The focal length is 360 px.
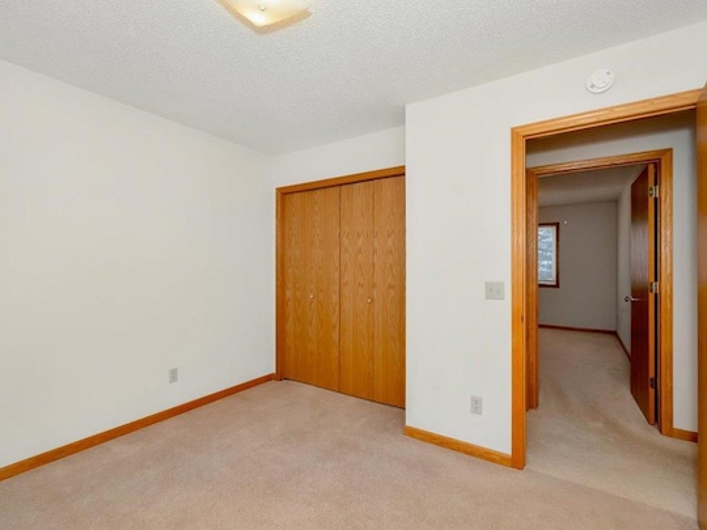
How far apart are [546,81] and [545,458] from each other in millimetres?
2314

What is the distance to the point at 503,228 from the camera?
222cm

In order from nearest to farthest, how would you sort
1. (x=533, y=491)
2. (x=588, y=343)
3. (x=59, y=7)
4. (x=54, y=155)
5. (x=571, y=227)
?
(x=59, y=7), (x=533, y=491), (x=54, y=155), (x=588, y=343), (x=571, y=227)

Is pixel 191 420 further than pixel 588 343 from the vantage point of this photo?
No

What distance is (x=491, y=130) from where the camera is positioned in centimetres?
227

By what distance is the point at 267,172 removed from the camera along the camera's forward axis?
3.85 metres

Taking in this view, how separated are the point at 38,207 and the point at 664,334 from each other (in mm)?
4278

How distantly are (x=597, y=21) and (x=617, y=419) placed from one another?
9.12 ft

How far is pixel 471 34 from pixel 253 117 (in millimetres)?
1724

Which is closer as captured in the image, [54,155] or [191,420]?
[54,155]

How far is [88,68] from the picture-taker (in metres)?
2.13

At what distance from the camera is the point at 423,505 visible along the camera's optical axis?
6.01 ft

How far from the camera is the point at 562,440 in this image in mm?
2492

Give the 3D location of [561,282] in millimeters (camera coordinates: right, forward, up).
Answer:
(4010, 6926, -331)

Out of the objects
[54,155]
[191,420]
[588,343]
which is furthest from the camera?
[588,343]

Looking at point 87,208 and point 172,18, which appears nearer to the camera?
point 172,18

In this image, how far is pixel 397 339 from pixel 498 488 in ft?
4.43

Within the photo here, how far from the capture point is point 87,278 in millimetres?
2428

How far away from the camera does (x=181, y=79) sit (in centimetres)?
224

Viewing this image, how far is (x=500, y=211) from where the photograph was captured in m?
2.23

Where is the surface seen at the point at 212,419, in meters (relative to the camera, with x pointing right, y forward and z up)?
(-1.13, 2.86, -1.24)

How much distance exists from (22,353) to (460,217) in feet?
9.28

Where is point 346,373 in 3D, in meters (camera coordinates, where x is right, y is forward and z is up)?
(-0.07, 3.41, -1.04)
